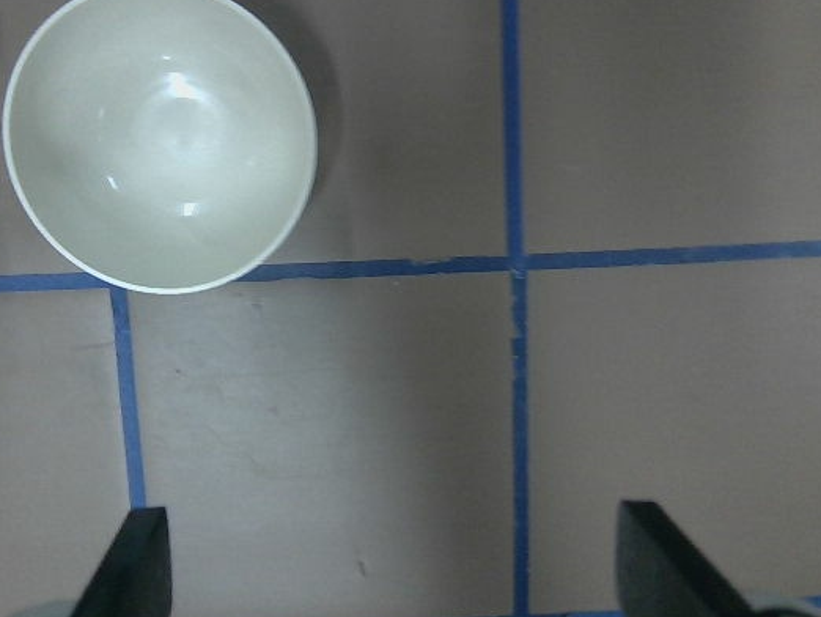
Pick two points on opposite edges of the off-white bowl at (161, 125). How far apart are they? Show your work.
Physical size ~ 15.1 cm
Edges: (3, 136), (315, 136)
Size in the image = 315 - 3 = 312 px
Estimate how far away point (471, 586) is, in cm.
47.3
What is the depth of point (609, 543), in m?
0.470
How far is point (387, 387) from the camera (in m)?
0.448
